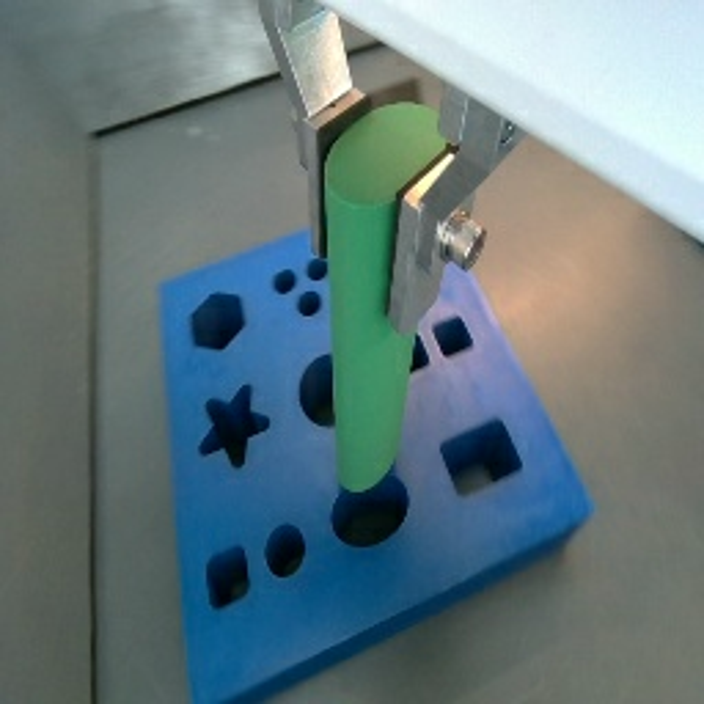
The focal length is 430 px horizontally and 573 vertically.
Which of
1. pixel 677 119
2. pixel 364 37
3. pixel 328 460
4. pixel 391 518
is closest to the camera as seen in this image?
pixel 677 119

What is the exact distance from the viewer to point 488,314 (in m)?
0.304

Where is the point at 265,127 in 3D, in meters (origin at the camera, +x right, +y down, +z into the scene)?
(-0.093, -0.201, 0.507)

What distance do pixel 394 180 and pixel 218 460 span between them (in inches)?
7.52

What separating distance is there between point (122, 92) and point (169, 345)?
342 mm

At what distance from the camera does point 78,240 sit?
0.419 metres

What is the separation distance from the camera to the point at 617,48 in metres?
0.064

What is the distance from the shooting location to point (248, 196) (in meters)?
0.453

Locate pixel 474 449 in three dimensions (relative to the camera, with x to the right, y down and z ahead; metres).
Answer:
(0.087, 0.047, 0.287)

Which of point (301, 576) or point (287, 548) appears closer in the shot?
point (301, 576)

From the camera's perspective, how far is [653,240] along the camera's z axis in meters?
0.393

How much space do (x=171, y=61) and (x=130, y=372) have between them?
321 mm

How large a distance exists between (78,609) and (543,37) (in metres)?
0.325

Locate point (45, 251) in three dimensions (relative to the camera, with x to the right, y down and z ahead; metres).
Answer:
(-0.267, -0.070, 0.382)

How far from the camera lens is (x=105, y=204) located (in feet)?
1.517

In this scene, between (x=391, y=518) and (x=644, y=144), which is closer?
(x=644, y=144)

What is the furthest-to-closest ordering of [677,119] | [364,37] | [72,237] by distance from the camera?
[364,37], [72,237], [677,119]

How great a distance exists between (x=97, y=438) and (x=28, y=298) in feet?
0.346

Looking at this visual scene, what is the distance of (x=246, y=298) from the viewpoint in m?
0.324

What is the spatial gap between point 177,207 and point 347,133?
1.212 ft

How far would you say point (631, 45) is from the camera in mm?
63

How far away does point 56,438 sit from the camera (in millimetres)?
310

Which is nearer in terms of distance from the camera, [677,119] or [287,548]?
[677,119]
